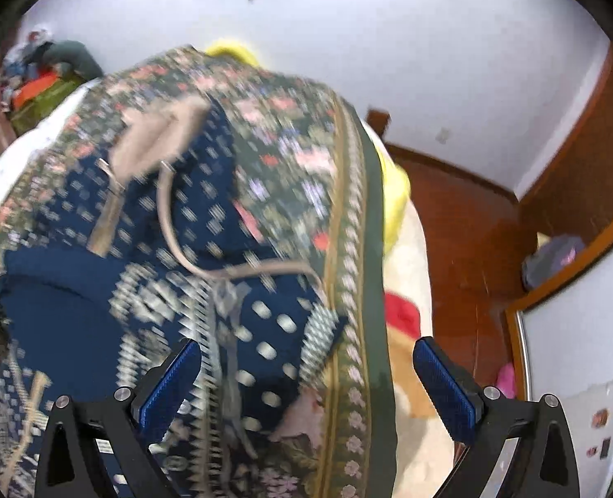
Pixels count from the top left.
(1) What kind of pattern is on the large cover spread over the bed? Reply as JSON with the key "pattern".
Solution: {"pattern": "floral"}
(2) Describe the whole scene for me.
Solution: A dark blue piece of clothing with white markings and pale straps lies on a bed in a room with plain light walls. Two black gripper fingers with blue inner pads reach in from the bottom of the view. A reddish-brown floor shows to the right of the bed.
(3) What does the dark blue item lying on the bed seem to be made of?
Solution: It seems to be made of soft, thin fabric.
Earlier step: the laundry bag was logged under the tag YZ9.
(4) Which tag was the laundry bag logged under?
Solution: The laundry bag was logged under the tag YZ9.
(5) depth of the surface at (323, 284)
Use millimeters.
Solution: 230mm.
